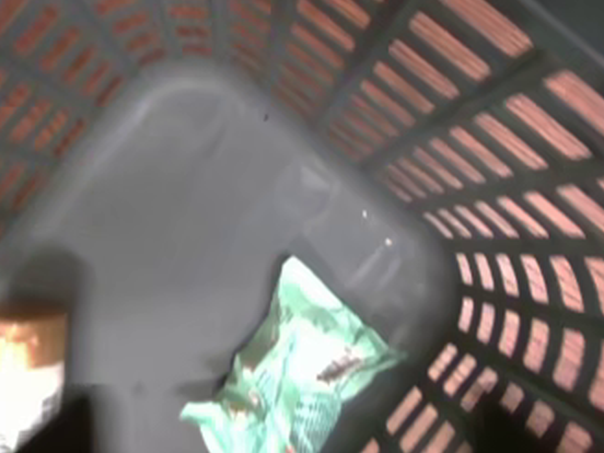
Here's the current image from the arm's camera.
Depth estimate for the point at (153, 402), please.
0.345 m

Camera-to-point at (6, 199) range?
0.300 m

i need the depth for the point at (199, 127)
0.340 m

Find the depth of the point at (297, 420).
0.336 m

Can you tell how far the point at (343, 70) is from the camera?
0.225 m

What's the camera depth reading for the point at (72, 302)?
0.340 m

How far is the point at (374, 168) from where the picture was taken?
0.309 m

